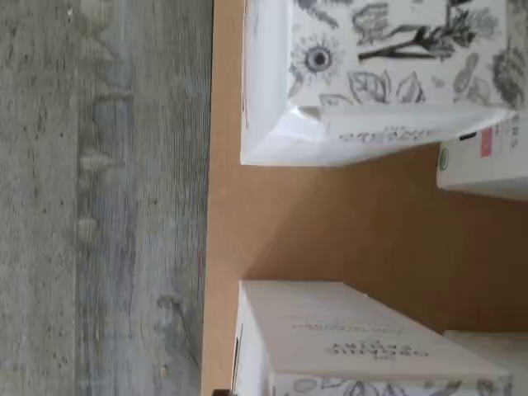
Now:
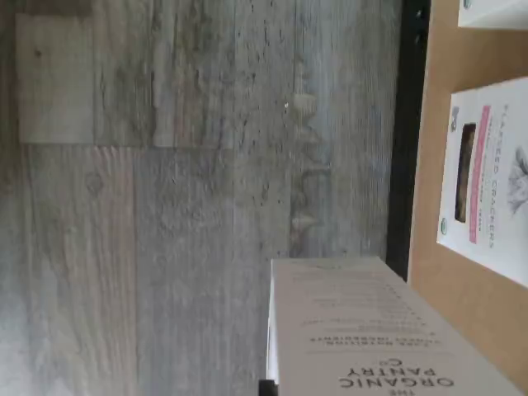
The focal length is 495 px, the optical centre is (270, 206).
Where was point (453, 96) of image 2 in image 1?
out of view
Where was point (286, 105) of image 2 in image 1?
[70, 12]
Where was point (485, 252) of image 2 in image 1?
[249, 129]
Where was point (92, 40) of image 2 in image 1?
out of view
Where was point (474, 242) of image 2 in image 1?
[246, 125]
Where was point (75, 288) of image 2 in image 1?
out of view
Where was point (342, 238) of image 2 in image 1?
[150, 185]
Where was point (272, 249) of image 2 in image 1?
[53, 197]
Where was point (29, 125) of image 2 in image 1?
out of view
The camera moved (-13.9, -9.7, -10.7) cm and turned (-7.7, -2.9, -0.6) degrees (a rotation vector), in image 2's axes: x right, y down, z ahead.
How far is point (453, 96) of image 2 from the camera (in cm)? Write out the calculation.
Match in image 1: out of view, so can't triangulate
Estimated depth ≈ 39.0 cm
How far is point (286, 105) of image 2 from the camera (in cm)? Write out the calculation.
Match in image 1: (70, 12)
Lens distortion: small
Without the rotation = (70, 12) rotated by (7.7, 2.9, 0.6) degrees = (89, -67)
Parallax in x = 89 - 286 = -197 px
Pixels from centre = 89 - 270 = -181 px
Depth = (focal length * move right - pixels from centre * move ahead) / parallax = (495 * (-13.9) - (-181) * (-10.7)) / (-197) = (-6880.5 - 1936.7) / (-197) = -8817.2 / (-197) = 44.8 cm
